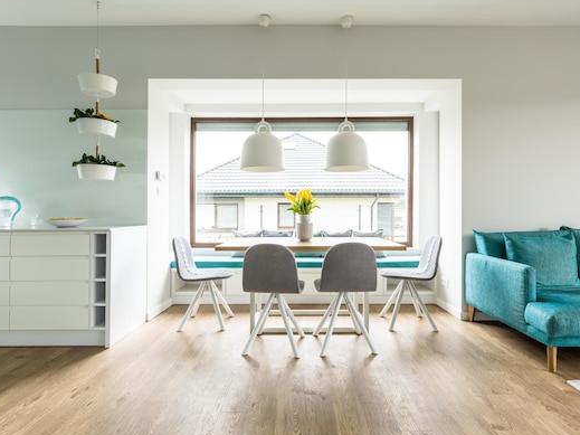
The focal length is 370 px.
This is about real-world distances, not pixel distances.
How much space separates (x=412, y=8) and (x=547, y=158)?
1.90 metres

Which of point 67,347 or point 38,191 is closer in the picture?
point 67,347

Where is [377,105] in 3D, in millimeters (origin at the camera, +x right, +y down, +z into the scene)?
(1076, -1382, 4571)

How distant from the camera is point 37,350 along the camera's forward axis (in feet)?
9.23

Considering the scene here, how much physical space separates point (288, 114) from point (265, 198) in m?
1.14

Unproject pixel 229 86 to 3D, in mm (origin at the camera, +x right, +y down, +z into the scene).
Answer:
(-619, -1337, 3763)

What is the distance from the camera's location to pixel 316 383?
2238 mm

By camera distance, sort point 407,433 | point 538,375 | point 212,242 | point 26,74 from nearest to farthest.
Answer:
point 407,433 → point 538,375 → point 26,74 → point 212,242

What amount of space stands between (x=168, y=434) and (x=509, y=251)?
9.65ft

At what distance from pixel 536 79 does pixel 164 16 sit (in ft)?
11.7

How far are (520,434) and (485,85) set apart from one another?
3.04 metres

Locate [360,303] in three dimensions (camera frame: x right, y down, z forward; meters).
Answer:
(0.81, 1.00, 4.27)

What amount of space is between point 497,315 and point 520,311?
0.32 meters

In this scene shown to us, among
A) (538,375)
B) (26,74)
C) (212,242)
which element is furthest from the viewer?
(212,242)

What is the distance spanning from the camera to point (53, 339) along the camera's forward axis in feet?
9.53

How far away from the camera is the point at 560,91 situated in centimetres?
357

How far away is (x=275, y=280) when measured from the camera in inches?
104

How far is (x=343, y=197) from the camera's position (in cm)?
498

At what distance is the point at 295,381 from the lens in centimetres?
225

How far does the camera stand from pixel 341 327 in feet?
10.3

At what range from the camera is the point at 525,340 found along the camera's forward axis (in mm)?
3053

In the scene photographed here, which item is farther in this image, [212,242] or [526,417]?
[212,242]
